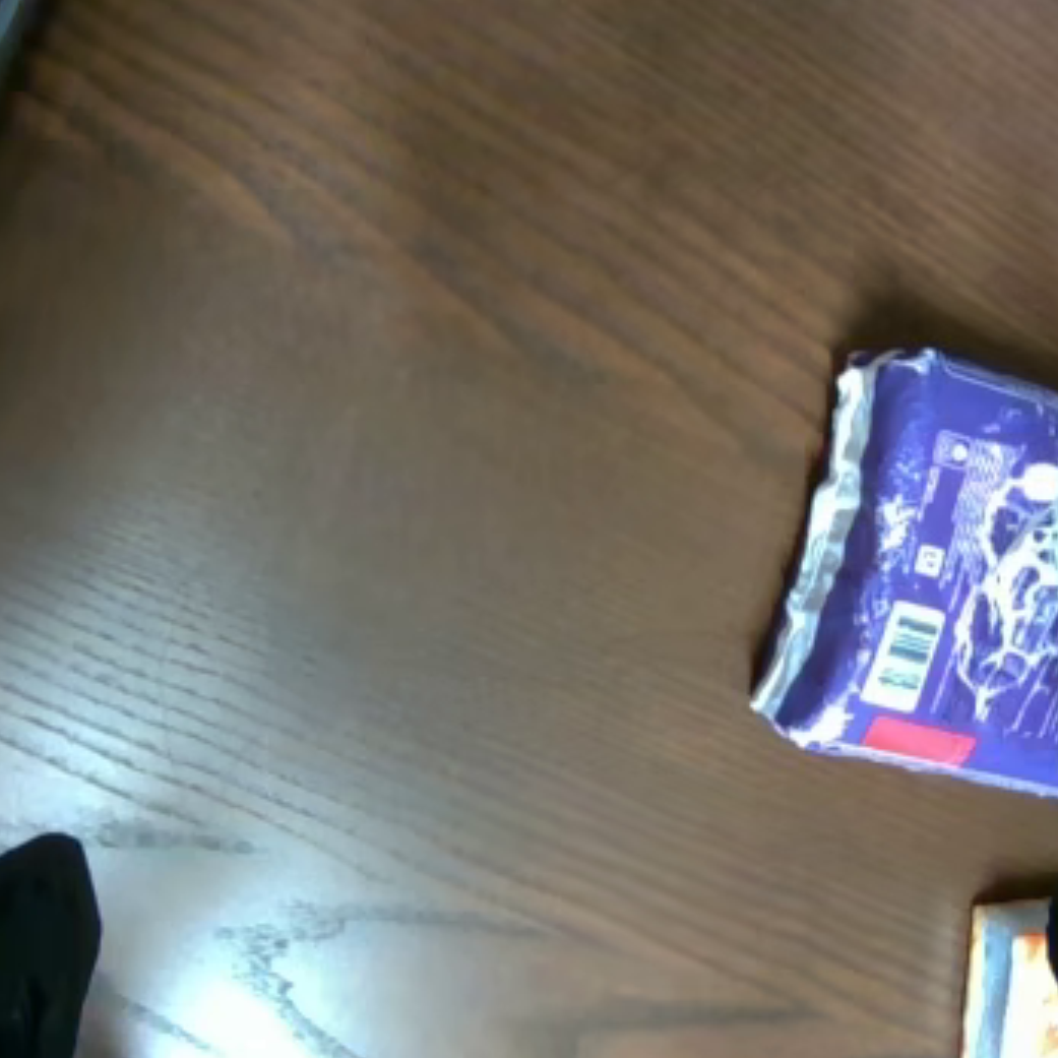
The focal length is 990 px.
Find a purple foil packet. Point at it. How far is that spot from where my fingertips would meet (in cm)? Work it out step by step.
Where the fingertips would meet: at (558, 896), depth ≈ 9.5 cm
Purple foil packet: at (1004, 529), depth ≈ 30.2 cm
Forward = object depth - fingertip depth = 30.2 - 9.5 = 20.7 cm
Right of the fingertips ≈ 13.4 cm
Down from the fingertips ≈ -3.9 cm
Distance = √(forward² + right² + down²) = √(20.7² + 13.4² + (-3.9)²) = 25.0 cm
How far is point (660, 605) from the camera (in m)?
0.344
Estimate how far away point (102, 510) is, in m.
0.300
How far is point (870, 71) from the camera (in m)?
0.336
